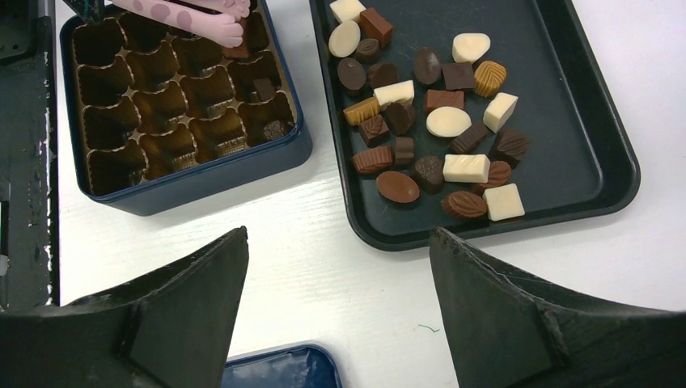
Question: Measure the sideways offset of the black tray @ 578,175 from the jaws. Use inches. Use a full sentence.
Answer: The left-right offset of the black tray @ 578,175 with respect to the end effector is 8.3 in right.

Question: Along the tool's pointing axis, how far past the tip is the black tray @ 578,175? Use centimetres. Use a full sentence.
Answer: Along where the gripper points, the separation between its tips and the black tray @ 578,175 is 12.5 cm.

